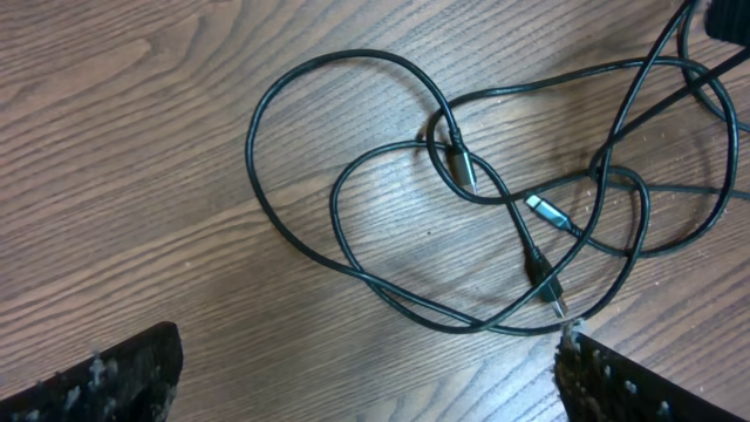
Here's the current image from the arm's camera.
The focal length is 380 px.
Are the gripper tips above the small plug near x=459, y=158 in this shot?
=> no
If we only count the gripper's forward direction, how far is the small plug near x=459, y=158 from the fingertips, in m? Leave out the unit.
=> 0.162
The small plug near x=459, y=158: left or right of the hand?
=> right
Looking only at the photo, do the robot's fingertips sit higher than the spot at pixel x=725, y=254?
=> no
